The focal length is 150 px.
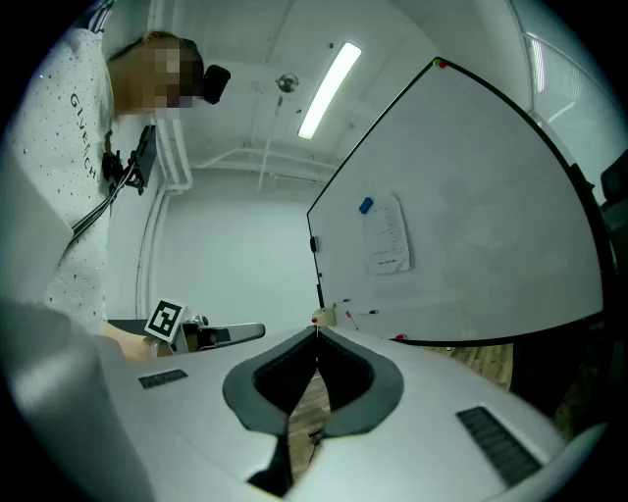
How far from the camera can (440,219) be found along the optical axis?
1.145 feet

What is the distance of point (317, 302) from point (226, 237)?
1.822 m

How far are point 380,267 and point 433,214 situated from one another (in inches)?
10.90

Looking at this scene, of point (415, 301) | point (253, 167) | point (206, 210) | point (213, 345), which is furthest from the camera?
point (253, 167)

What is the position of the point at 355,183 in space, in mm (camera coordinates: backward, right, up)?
(-678, 204, 328)

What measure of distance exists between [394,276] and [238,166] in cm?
291.0

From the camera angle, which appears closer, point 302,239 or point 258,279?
point 258,279

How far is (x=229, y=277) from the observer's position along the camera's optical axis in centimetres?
198.6

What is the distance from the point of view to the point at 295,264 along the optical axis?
2465mm

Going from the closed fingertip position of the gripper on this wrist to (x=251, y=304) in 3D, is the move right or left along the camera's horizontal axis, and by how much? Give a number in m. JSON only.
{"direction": "left", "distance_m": 0.911}

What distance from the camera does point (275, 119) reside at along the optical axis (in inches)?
55.73

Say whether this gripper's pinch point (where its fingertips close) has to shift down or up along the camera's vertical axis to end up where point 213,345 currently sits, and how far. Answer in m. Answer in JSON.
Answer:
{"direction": "down", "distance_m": 0.091}

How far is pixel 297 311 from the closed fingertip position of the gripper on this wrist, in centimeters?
234.2

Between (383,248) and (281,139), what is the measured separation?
275.3 centimetres

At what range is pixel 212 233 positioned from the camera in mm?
2044

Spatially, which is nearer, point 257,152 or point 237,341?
point 237,341

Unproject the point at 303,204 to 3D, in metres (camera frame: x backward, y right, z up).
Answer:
(-2.886, -0.211, 0.922)

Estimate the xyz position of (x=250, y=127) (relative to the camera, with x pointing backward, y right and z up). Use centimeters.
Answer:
(-191.4, -104.7, 202.3)

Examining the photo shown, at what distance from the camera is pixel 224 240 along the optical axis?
6.880 feet

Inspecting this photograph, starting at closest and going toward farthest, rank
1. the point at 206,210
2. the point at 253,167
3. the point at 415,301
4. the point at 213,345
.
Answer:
the point at 213,345 < the point at 415,301 < the point at 206,210 < the point at 253,167

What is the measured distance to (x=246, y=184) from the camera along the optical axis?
8.229 feet

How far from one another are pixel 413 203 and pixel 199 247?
255.0cm

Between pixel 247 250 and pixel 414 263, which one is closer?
pixel 414 263

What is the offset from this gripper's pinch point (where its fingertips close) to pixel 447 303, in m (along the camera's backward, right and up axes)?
(-0.215, 0.387, -0.099)

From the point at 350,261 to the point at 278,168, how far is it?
2.446m

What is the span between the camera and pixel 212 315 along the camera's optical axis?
1739 mm

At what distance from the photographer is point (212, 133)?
5.835ft
